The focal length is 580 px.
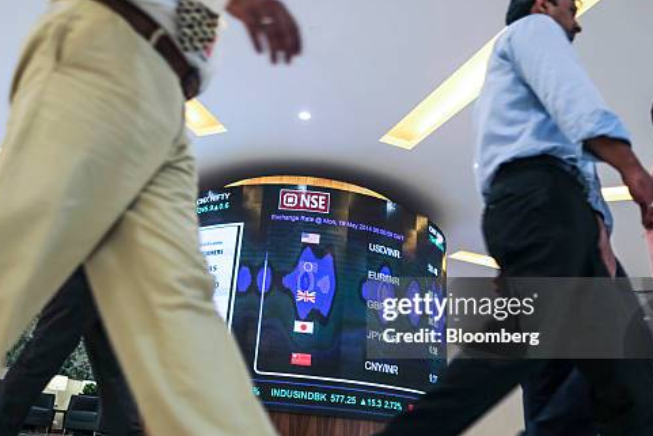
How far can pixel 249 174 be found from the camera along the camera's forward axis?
7.08m

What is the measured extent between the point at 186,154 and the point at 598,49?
4.42 m

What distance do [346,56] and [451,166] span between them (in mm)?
2295

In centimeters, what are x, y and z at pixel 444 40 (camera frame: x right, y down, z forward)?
(91, -138, 457)

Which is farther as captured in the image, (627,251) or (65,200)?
(627,251)

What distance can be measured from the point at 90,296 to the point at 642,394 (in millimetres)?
1488

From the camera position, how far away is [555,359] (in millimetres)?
1365

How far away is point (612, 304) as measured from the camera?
1.36 metres

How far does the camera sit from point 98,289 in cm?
90

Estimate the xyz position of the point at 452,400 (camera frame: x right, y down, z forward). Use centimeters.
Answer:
(26, 37, 121)

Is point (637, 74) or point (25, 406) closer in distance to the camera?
point (25, 406)

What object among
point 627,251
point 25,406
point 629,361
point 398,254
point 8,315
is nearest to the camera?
point 8,315

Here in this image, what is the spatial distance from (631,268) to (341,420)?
641 cm

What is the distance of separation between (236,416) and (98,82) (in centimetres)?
53

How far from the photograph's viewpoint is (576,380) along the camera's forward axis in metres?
1.59

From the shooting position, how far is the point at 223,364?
0.82 metres

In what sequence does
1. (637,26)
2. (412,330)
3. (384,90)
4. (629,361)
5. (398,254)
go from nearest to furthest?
(629,361) → (412,330) → (637,26) → (384,90) → (398,254)

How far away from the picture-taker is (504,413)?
11104 mm

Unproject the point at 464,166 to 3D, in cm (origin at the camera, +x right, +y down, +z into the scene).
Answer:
(154, -58, 660)

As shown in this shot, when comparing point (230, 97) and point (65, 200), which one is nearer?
point (65, 200)

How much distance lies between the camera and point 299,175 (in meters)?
6.80

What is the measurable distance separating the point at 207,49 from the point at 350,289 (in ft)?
16.6

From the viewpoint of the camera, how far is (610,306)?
1352 mm
